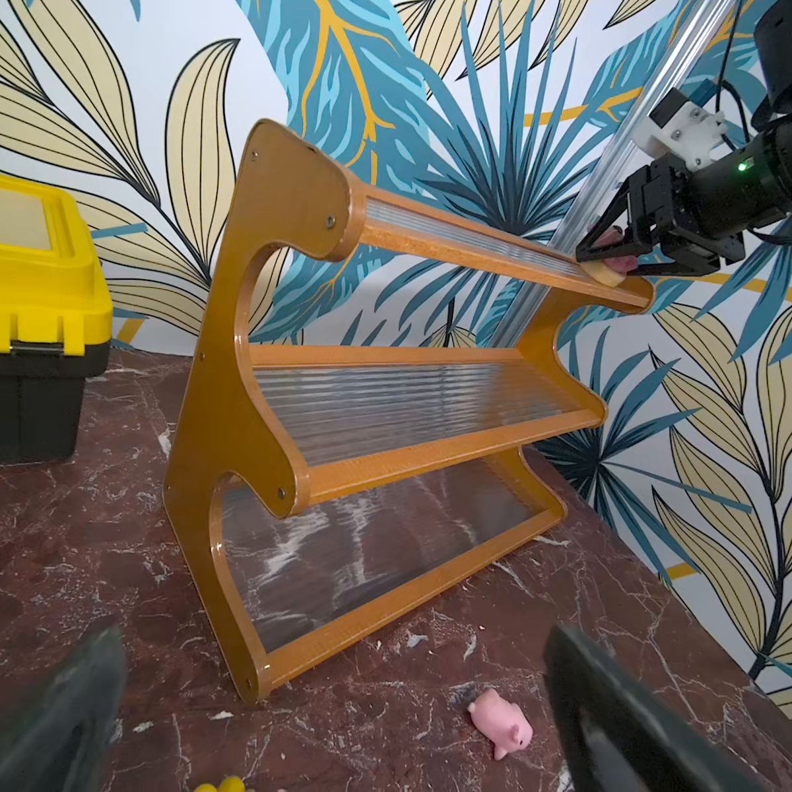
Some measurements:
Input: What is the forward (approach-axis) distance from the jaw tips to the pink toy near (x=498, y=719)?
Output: approximately 0.143 metres
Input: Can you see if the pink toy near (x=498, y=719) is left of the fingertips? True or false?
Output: false
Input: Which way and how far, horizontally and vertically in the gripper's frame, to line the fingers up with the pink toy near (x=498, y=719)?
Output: right by 0.132 metres, down by 0.286 metres
